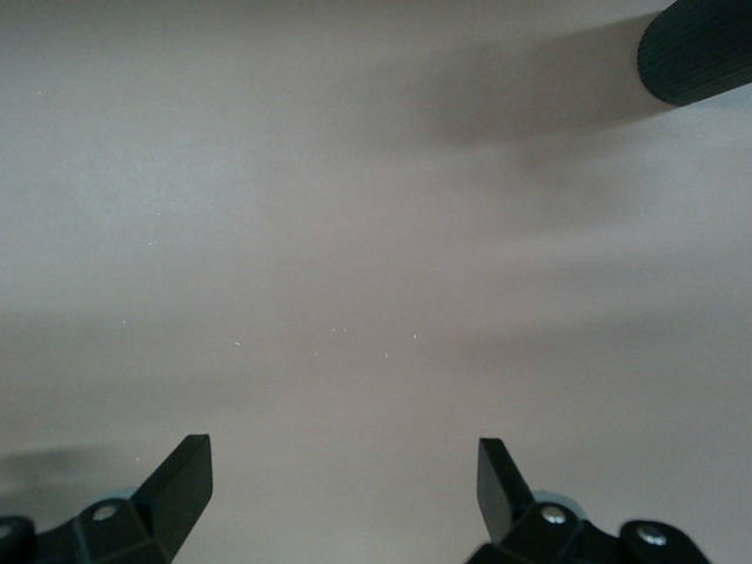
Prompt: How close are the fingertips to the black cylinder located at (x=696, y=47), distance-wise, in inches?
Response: 16.5

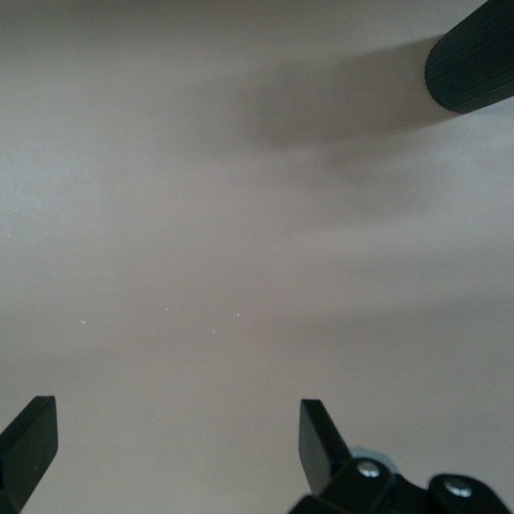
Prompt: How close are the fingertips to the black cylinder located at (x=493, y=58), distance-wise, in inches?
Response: 16.0

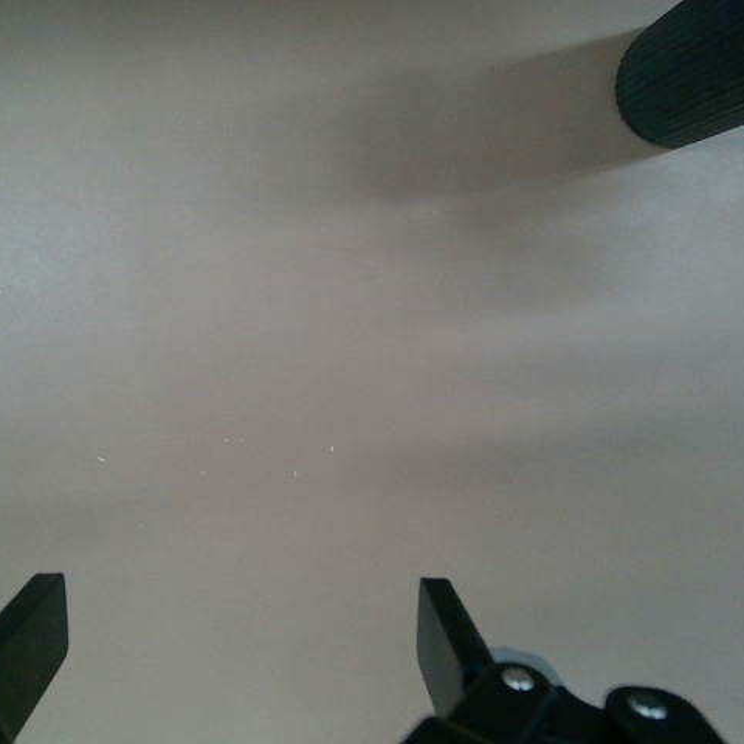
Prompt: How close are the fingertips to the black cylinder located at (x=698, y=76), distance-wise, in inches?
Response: 16.3

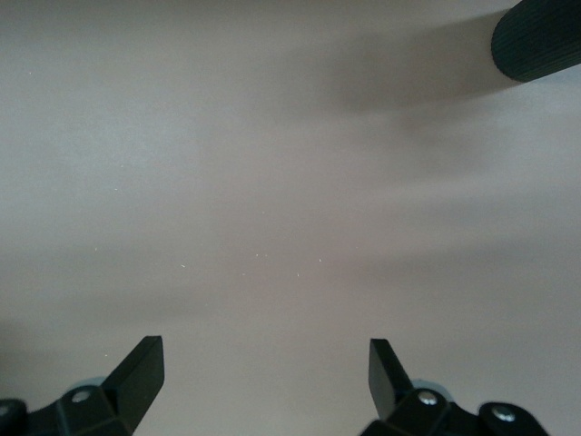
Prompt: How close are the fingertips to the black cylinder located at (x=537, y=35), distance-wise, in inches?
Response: 16.5

